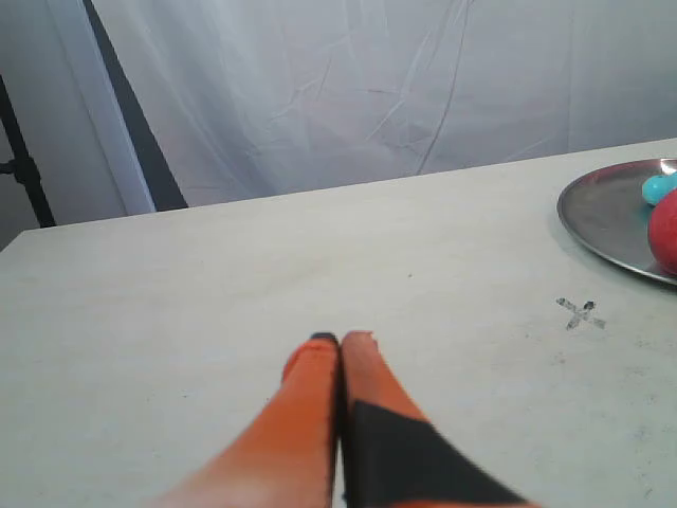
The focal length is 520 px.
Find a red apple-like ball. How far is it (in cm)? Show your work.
Position in the image: (663, 217)
Edges: (662, 199), (662, 267)
Apparent span = 267 - 199 = 68 px
Physical span: about 5.4 cm
Distance = focal length * physical span / apparent span = 520 * 5.4 / 68 = 41.3 cm
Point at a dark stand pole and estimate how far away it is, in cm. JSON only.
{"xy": [22, 166], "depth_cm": 79.7}
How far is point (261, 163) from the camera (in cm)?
82.8
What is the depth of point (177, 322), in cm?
47.3
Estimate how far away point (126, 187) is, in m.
0.99
